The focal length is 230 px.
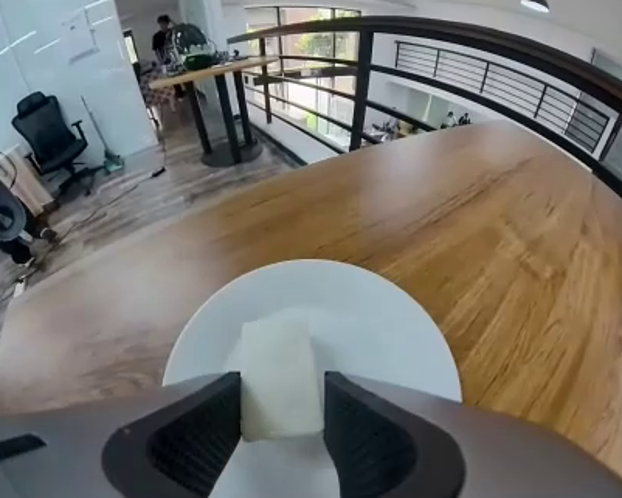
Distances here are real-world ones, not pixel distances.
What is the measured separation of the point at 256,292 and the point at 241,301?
0.011 metres

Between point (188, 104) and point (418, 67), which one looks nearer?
point (188, 104)

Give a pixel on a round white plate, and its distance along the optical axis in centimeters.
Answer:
(394, 321), 12.4 centimeters

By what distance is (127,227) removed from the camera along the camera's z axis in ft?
4.306

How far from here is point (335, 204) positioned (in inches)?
8.11

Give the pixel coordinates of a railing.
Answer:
(484, 75)

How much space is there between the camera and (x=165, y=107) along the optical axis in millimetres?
3087

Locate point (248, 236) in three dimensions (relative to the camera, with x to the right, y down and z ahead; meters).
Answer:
(-0.048, -0.010, 0.179)

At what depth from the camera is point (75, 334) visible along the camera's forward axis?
11.5 cm

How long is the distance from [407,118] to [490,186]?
892mm

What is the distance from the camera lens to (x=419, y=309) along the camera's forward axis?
0.129m

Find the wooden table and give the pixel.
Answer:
(531, 259)

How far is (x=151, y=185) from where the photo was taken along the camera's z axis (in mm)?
1657

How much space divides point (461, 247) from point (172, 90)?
4.657 meters

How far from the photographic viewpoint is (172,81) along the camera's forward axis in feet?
3.777

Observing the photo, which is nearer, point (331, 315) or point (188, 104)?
point (331, 315)

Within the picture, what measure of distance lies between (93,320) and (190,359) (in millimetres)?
96

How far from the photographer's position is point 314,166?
0.252m

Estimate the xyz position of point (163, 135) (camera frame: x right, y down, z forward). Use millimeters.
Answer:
(-1791, -1447, 2444)
